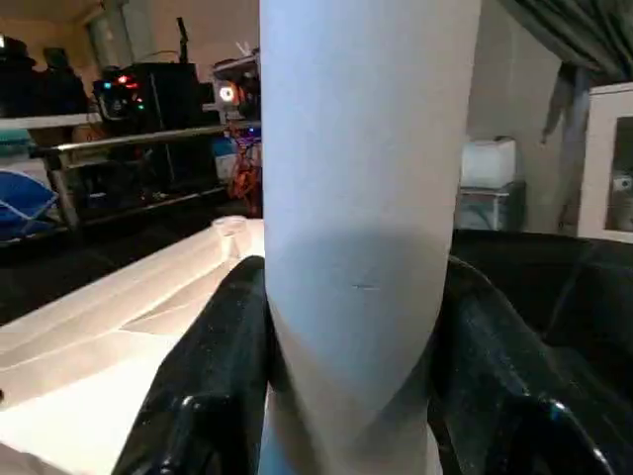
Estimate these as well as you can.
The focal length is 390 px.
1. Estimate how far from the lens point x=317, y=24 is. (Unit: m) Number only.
0.066
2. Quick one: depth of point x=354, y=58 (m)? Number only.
0.066
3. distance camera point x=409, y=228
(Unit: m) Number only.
0.076
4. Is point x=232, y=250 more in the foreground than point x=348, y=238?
no
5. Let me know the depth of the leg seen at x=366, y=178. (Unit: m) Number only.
0.072
